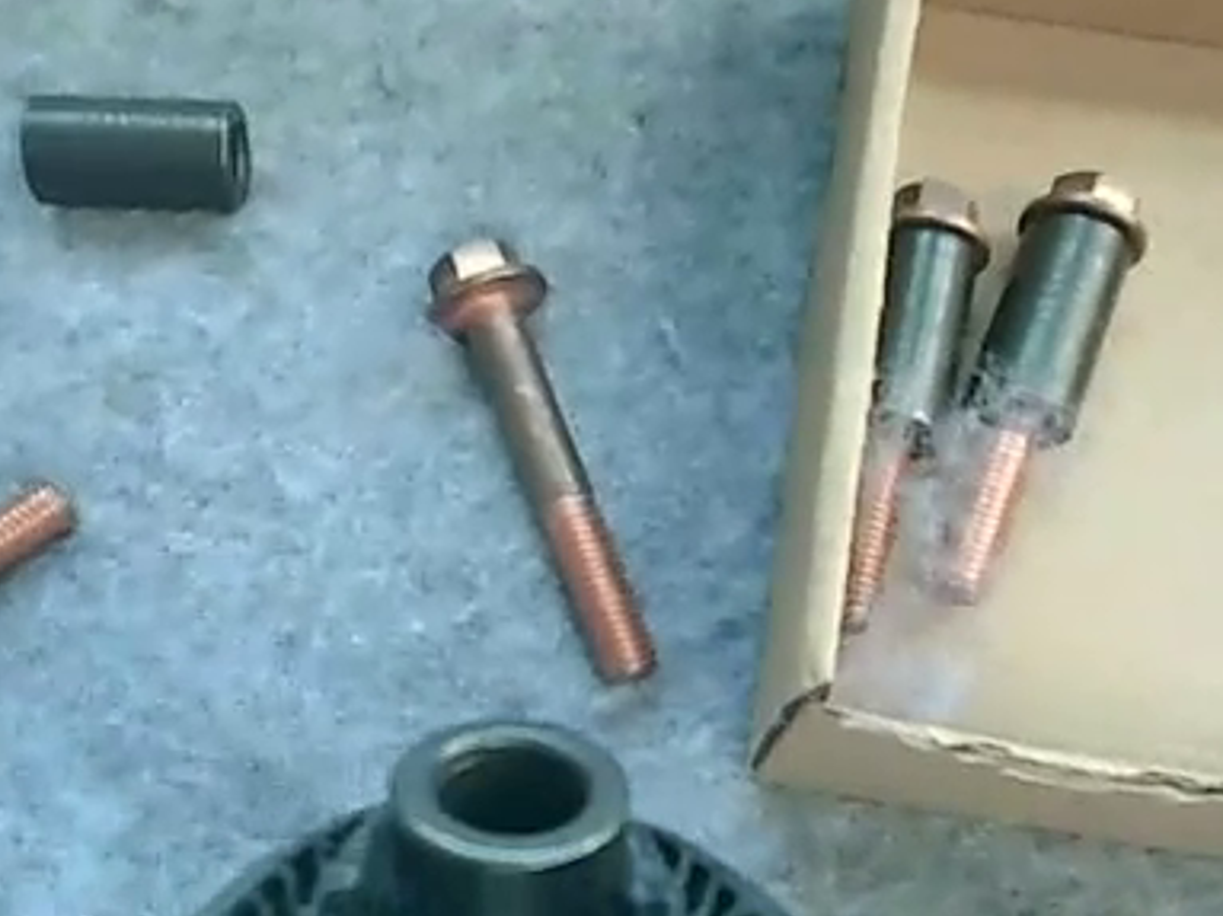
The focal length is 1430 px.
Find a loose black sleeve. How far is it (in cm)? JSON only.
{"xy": [132, 148], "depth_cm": 23.8}
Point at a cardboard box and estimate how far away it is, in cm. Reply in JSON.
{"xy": [860, 298], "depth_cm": 18.7}
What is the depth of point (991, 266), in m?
0.248
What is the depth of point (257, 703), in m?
0.221
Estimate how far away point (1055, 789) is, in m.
0.178
